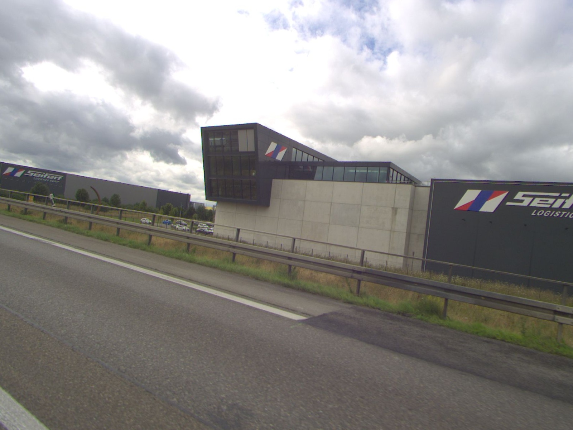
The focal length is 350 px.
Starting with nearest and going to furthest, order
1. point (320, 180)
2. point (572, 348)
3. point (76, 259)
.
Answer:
point (76, 259) < point (572, 348) < point (320, 180)

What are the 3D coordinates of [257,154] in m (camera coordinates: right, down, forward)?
(-5.86, -11.99, 73.62)

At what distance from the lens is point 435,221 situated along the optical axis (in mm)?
57297

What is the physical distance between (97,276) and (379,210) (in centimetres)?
5976

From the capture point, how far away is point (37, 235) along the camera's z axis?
11.8m

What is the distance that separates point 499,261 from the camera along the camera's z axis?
51.5 metres

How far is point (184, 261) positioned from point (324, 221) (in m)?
59.8

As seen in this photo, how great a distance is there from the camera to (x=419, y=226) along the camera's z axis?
60991 mm

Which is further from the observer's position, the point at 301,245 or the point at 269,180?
the point at 269,180

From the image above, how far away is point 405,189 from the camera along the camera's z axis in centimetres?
6054

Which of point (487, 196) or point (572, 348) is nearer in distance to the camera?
point (572, 348)

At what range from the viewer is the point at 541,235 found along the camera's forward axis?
48.7m

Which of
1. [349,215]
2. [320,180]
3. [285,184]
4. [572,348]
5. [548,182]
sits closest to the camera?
[572,348]

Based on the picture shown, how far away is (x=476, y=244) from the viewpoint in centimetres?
5344

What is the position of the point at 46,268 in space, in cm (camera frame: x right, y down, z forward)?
(-460, 99, 700)

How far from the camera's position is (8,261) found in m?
7.17

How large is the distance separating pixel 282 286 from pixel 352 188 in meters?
59.6

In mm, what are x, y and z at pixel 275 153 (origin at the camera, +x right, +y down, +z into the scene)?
(-2274, -12989, 77634)

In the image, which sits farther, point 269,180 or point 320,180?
point 269,180

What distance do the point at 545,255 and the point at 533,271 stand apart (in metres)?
2.67

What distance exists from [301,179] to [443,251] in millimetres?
31188

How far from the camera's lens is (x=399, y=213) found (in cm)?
6080

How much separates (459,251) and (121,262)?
55.9 m
